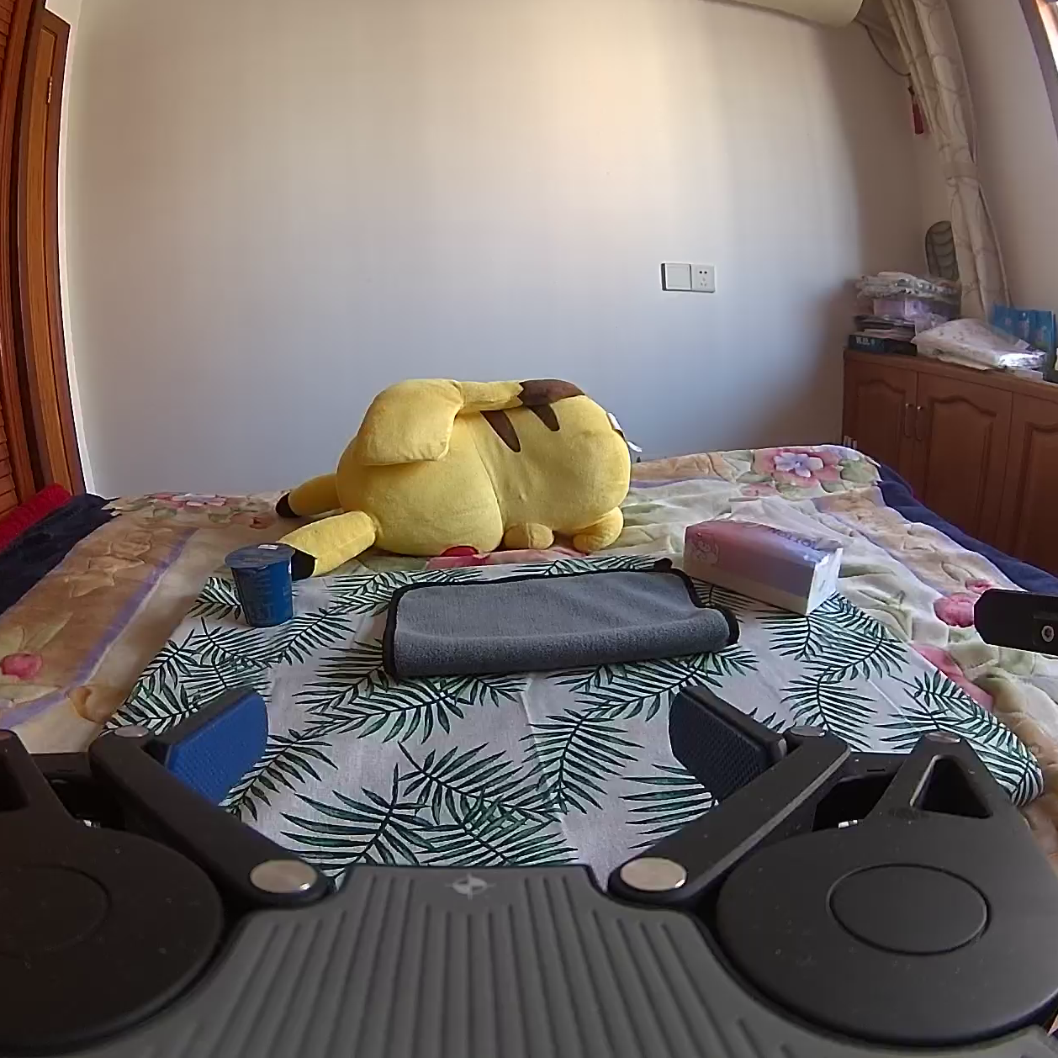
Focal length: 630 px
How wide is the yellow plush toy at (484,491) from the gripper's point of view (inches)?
8.4 inches
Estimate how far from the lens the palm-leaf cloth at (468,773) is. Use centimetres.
37.6 centimetres
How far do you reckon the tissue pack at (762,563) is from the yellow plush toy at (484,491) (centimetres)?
35.4 centimetres
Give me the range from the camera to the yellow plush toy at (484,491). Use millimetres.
784 millimetres
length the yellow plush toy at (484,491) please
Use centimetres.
38.7 centimetres
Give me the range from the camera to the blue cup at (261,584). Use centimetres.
56.5 centimetres
